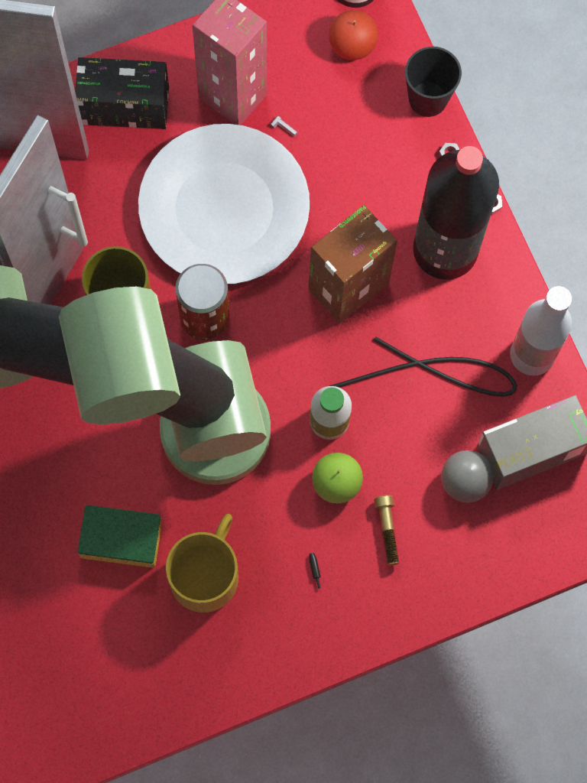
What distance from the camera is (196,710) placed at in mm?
2313

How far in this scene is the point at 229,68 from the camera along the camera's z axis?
7.752ft

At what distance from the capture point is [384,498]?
2363 millimetres

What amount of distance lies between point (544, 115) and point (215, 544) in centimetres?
124.0

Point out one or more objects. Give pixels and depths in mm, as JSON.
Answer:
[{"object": "box", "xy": [122, 92], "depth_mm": 2451}]

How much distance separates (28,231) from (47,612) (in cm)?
49.1

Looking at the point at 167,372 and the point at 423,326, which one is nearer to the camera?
the point at 167,372

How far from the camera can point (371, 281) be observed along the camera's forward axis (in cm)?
238.6

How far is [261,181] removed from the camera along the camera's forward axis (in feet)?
8.203

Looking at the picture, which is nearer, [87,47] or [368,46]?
[368,46]

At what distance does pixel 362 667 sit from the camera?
2.330 m

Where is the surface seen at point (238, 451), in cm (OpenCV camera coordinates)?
(-6.8, 7.4, 229.2)

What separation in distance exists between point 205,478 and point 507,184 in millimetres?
1072

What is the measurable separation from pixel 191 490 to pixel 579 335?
984mm

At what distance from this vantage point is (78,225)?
7.434 ft

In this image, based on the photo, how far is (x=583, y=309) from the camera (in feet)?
10.292

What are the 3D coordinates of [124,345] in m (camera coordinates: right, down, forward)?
(-0.177, -0.049, 1.951)

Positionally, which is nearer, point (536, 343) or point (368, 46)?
point (536, 343)
